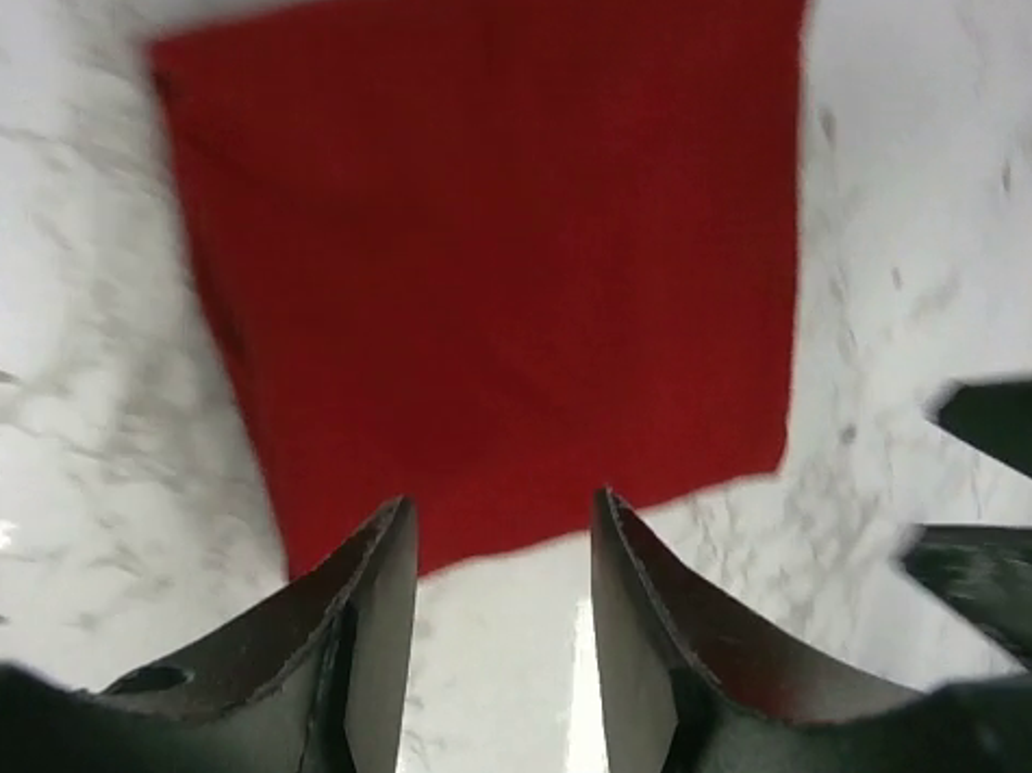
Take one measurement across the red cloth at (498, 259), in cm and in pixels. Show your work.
Real span ≈ 23.2 cm
Endpoints: (208, 319), (793, 200)
Apparent span = √((793 − 208)² + (319 − 200)²) = 597 px
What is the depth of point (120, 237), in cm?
26.9
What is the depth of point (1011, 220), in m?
0.44
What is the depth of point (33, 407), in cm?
27.7
